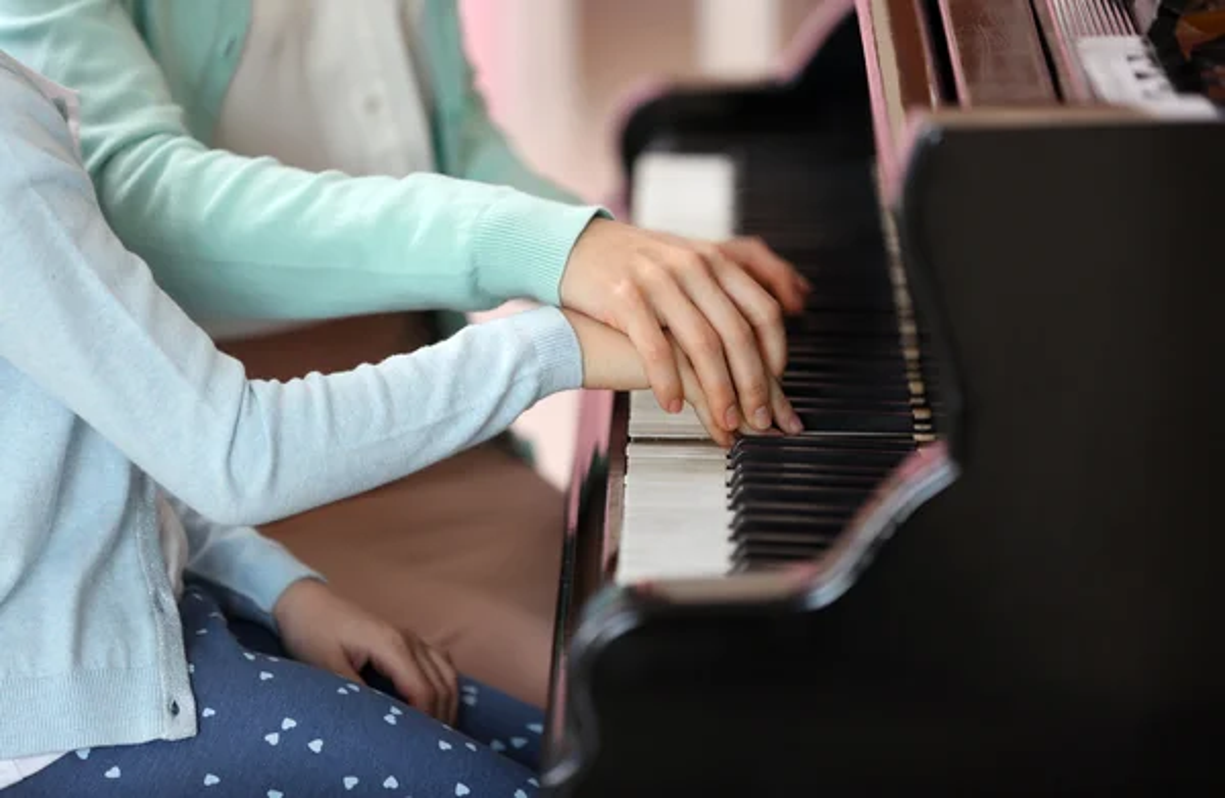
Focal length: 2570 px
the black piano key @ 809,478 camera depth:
145 cm
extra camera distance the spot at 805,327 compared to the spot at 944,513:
41 cm
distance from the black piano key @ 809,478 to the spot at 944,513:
21 cm
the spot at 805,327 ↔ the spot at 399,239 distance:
27 cm
